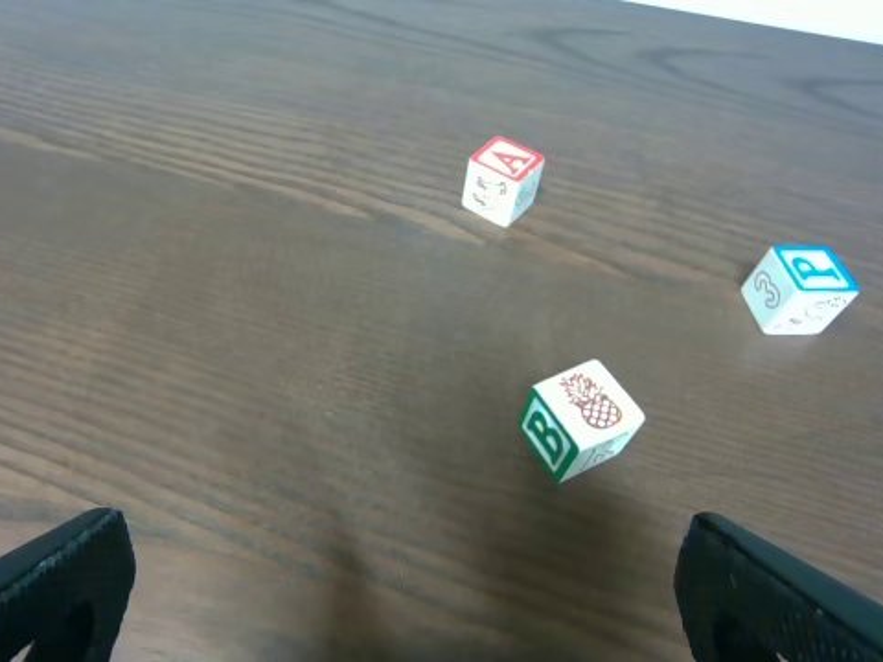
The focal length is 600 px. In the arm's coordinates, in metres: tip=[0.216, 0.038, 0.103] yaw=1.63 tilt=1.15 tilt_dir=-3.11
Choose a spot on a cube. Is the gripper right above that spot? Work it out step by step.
Cube: pixel (582, 414)
Spot straight below the gripper: below the image
Gap right in the image ≈ 0.071 m
Gap up in the image ≈ 0.079 m
Image right, in the arm's axes = (cos(yaw), sin(yaw)) = (cos(1.63), sin(1.63)) = (-0.059, 0.998)
Image up, in the arm's axes = (-sin(yaw), cos(yaw)) = (-0.998, -0.059)
Move = gap right × image right + gap up × image up = 0.071 × (-0.059, 0.998) + 0.079 × (-0.998, -0.059) = (-0.083, 0.066) m
Goal = tip + move = (0.216, 0.038) + (-0.083, 0.066) = (0.133, 0.104) m
Distance to move = √((-0.083)² + 0.066²) = 0.106 m
Lined up (within 0.02 m)? 0.106 ≥ 0.02, so no
